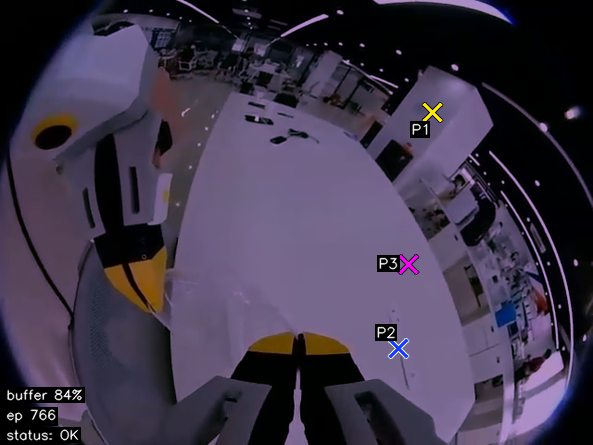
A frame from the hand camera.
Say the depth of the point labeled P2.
approximately 46.0 centimeters
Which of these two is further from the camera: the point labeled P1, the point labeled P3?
the point labeled P1
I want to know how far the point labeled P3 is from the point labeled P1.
approximately 260.3 centimeters
